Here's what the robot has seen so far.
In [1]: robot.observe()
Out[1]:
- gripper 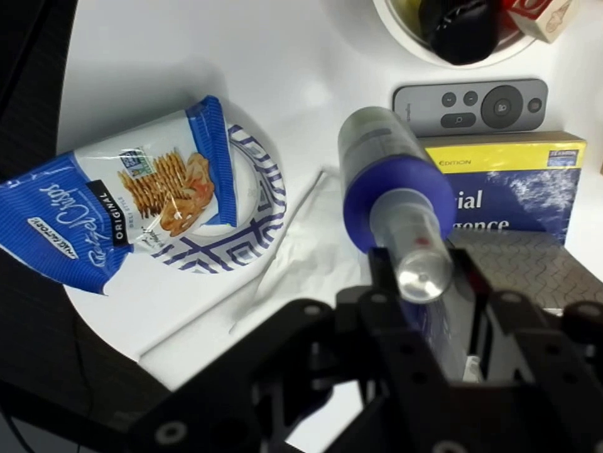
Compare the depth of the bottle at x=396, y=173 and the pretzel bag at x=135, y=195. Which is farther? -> the pretzel bag
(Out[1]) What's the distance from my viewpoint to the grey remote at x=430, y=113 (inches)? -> about 15.9 in
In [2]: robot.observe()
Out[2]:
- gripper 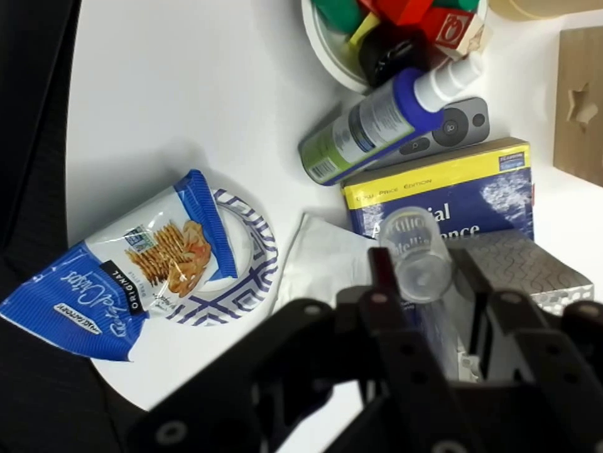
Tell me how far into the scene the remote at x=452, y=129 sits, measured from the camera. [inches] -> about 17.9 in
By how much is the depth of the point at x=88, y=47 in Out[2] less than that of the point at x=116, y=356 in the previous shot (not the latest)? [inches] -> 45.2 in
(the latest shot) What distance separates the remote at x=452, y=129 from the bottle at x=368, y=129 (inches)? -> about 5.8 in
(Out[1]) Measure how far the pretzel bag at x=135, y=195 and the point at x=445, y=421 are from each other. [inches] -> about 13.8 in
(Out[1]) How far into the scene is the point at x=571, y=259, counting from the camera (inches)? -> about 14.2 in
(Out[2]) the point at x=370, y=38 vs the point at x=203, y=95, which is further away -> the point at x=203, y=95
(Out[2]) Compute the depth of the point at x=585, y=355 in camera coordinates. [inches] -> about 4.5 in
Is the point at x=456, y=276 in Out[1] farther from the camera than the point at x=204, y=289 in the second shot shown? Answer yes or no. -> no
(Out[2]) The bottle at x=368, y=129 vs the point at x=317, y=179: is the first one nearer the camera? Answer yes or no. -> yes
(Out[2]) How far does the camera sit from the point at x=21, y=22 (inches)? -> about 16.3 in
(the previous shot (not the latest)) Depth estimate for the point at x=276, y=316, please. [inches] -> about 4.6 in
